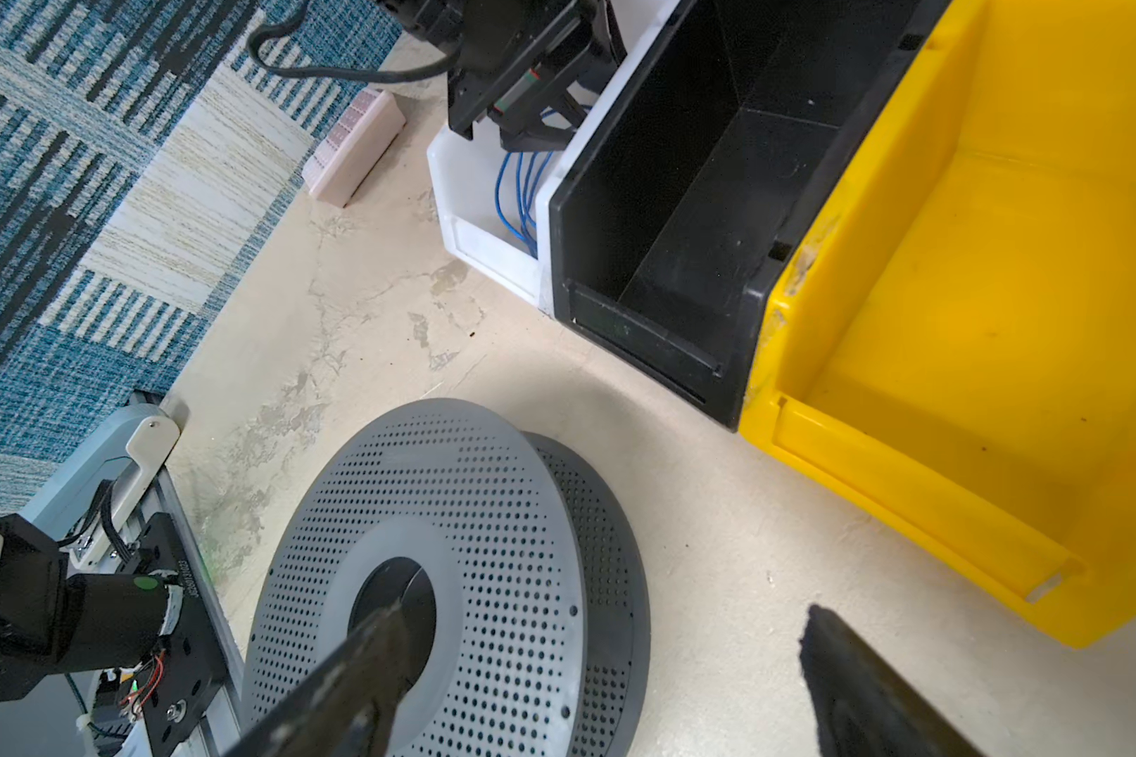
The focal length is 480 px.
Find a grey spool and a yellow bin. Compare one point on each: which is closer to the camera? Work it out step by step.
Grey spool: at (448, 490), depth ≈ 22.1 cm
Yellow bin: at (1020, 367), depth ≈ 19.2 cm
Comparison: 19.2 < 22.1
Closer to the camera: yellow bin
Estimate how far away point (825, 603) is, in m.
0.198
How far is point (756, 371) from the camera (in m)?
0.185
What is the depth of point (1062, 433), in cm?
18.0
